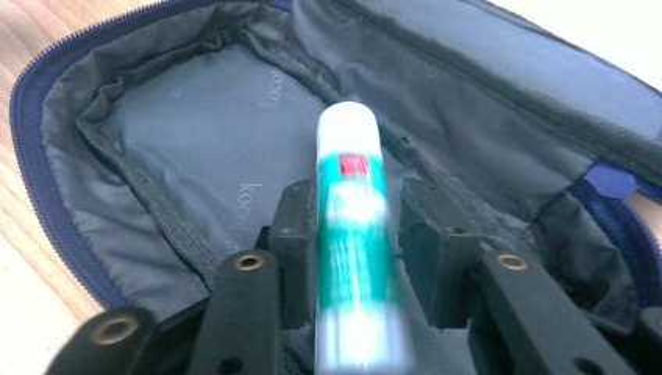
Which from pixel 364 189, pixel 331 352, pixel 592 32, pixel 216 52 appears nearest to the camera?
pixel 331 352

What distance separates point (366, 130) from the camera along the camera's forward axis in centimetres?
11.4

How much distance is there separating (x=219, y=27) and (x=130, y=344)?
6.47 inches

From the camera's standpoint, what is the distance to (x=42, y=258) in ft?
0.444

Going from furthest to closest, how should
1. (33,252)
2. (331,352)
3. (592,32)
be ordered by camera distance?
(592,32), (33,252), (331,352)

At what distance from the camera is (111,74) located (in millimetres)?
151

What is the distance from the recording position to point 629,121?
0.394 feet

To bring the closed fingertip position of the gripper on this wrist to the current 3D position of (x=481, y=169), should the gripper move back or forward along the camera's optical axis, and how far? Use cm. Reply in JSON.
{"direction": "forward", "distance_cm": 2.7}

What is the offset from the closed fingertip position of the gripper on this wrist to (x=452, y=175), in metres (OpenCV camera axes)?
(0.043, -0.011, 0.033)

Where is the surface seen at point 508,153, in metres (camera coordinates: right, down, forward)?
(0.068, -0.013, 0.130)

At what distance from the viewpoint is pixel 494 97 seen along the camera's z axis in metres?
0.129

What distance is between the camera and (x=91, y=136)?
0.466 ft

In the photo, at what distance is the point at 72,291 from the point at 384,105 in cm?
15.0

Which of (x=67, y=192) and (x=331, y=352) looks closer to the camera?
(x=331, y=352)

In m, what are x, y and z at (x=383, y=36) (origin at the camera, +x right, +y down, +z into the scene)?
(0.024, -0.067, 0.151)

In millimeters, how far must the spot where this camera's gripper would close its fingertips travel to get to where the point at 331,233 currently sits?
26

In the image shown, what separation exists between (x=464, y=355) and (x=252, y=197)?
97mm

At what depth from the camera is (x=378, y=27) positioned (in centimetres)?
15.1

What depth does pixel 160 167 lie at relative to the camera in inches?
5.66

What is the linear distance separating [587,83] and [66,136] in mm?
209

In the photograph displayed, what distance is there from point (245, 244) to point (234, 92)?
0.079 m

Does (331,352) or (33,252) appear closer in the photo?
(331,352)

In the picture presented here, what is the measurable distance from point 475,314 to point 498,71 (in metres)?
0.098

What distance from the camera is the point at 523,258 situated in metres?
0.068

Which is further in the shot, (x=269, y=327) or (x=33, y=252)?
(x=33, y=252)

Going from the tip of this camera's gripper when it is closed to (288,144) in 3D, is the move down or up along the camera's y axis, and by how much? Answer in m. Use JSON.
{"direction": "up", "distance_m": 0.026}

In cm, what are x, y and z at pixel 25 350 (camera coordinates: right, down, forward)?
(-10.7, 5.8, 11.9)
